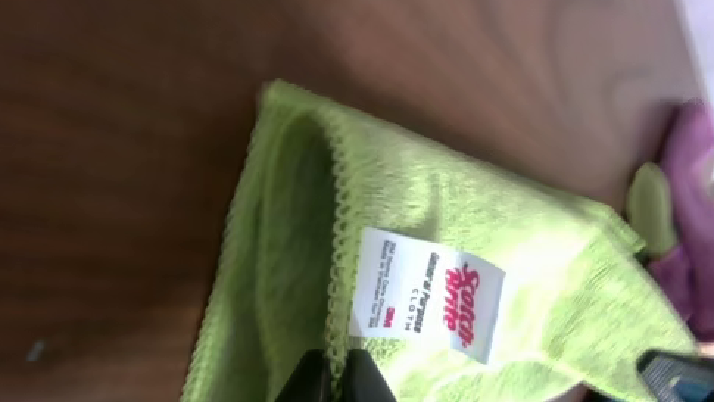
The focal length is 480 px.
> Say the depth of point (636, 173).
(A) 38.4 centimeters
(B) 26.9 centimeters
A
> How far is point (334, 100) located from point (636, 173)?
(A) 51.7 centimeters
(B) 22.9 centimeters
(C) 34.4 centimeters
C
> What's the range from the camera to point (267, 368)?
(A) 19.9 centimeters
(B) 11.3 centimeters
B
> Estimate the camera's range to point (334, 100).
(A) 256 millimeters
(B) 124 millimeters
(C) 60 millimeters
B
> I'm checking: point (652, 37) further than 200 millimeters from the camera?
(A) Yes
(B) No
A
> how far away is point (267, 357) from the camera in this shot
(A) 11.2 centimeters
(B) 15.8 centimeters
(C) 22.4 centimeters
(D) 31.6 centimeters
A
